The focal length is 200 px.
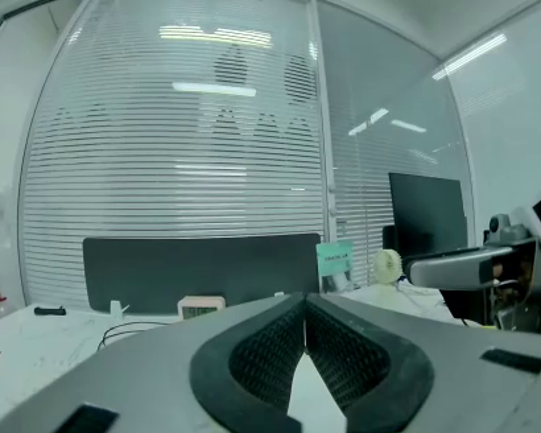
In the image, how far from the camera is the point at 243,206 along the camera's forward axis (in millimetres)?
715

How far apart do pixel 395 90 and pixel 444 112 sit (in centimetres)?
51.1

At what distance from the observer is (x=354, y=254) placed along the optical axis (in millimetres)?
764

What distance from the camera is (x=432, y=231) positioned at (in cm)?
68.9

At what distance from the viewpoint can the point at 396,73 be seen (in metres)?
0.886

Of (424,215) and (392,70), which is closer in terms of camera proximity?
(424,215)

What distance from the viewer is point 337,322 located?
7.9 centimetres

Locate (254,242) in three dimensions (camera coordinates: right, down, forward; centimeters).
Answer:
(-5.3, 8.3, 64.3)

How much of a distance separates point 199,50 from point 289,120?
1.678 feet

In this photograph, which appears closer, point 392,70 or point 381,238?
point 381,238

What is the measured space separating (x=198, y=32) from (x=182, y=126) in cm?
49.9

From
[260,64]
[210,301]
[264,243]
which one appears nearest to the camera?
[210,301]

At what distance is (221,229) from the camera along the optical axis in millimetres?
695

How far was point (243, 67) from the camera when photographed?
727mm

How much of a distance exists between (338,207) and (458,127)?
129.4 centimetres

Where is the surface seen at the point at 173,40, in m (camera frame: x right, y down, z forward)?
(-0.457, -0.758, 0.660)

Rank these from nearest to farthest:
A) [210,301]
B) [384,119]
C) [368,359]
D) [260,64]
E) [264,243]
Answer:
1. [368,359]
2. [210,301]
3. [264,243]
4. [260,64]
5. [384,119]

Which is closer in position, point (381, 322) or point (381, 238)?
point (381, 322)

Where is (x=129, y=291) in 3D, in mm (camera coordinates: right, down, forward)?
(-446, 238, 563)

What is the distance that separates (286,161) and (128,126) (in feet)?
2.026

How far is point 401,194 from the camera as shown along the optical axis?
646 millimetres

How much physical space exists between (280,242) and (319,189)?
278mm

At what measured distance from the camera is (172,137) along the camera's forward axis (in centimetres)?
66.7
